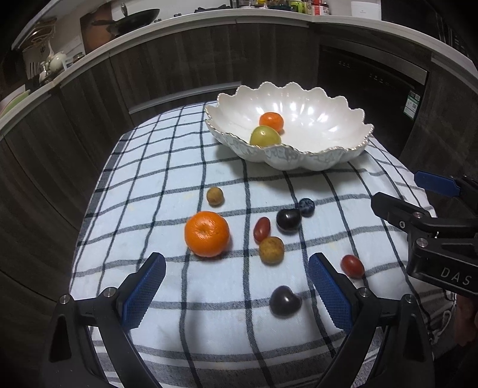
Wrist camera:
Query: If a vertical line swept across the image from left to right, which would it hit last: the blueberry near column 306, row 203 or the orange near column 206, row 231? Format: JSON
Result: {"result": "the blueberry"}
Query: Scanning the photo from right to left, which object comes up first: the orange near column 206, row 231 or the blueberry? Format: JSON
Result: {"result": "the blueberry"}
